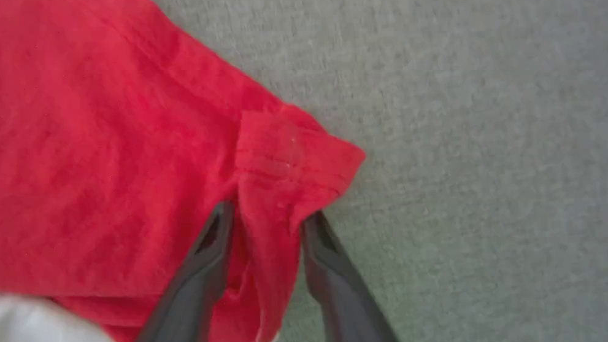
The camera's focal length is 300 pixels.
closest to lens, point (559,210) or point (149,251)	point (149,251)
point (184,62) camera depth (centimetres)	10.7
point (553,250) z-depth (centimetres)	12.0
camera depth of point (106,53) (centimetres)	10.6
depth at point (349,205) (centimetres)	11.3
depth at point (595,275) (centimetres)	12.1
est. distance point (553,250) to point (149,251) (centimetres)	14.6
